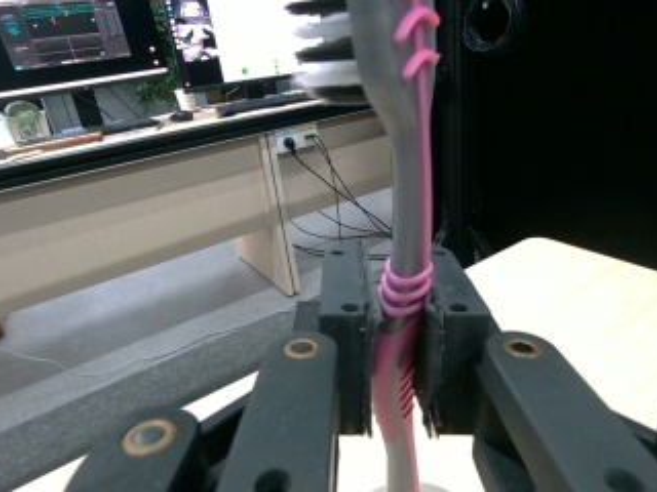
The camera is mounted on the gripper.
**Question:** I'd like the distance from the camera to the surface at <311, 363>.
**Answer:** ~6.7 centimetres

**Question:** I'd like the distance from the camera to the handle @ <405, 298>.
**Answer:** ~8.4 centimetres

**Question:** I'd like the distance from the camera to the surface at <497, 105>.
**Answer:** ~130.4 centimetres

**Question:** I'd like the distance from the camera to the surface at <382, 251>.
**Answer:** ~204.2 centimetres

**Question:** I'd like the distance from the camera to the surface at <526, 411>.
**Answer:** ~5.6 centimetres

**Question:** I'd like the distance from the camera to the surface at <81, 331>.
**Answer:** ~185.5 centimetres

